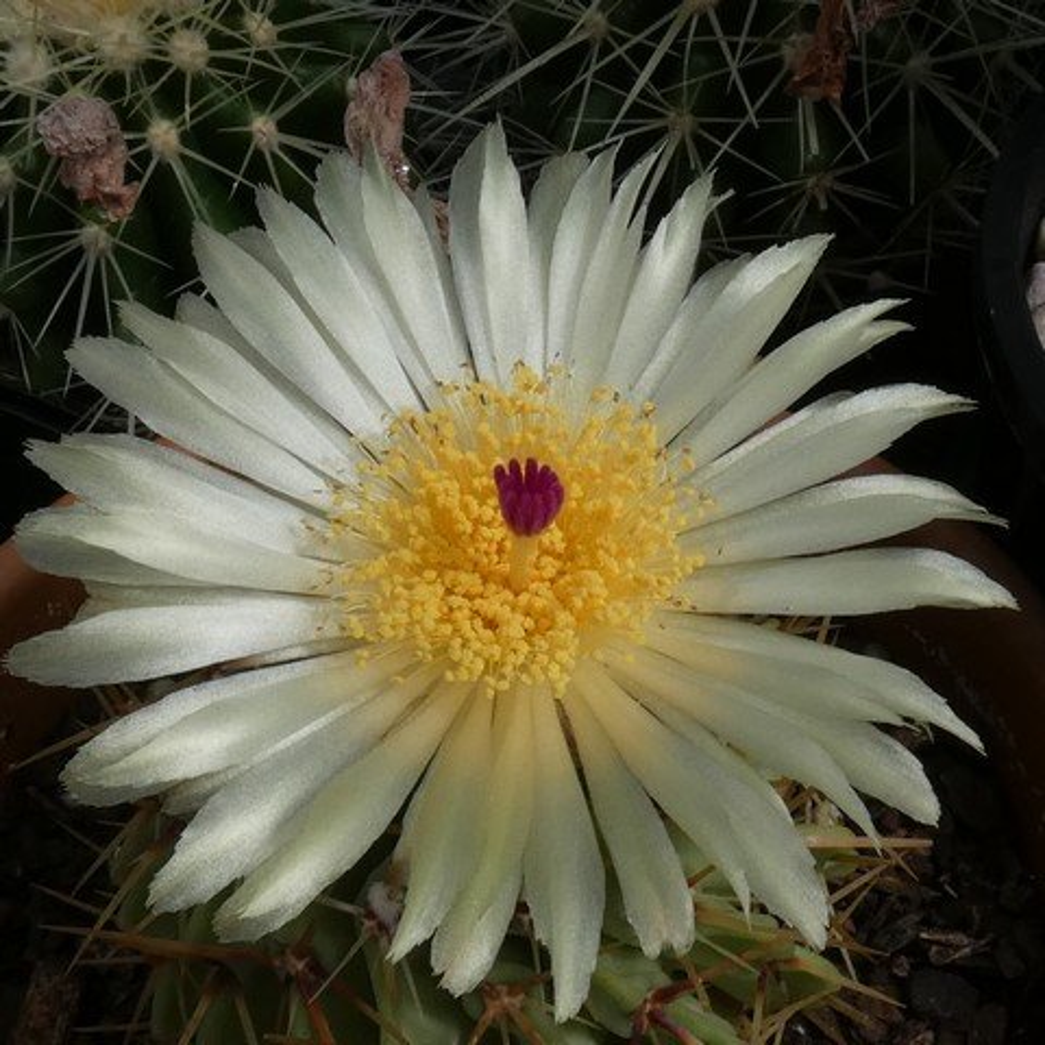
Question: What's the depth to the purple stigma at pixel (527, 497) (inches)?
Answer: 6.3 inches

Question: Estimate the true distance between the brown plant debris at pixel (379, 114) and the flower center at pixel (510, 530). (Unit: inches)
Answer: 1.6 inches

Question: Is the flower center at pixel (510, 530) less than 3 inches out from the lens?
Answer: no

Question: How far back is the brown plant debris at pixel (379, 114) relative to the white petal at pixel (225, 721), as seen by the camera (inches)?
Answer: 1.3 inches

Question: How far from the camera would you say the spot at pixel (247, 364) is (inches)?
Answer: 6.8 inches

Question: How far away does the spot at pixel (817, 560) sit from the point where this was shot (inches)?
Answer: 6.4 inches

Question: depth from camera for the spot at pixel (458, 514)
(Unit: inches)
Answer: 6.8 inches

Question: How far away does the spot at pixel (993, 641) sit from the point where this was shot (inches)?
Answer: 7.8 inches

